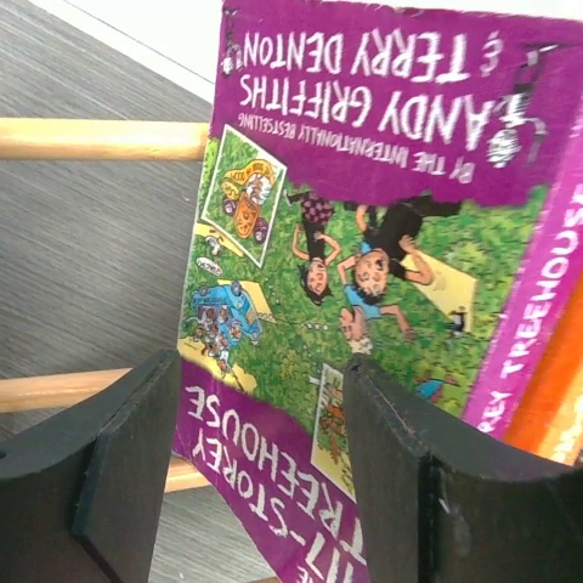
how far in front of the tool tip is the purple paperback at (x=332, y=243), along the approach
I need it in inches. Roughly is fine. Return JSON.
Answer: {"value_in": 1}
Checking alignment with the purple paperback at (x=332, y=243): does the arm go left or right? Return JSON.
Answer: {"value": "right"}
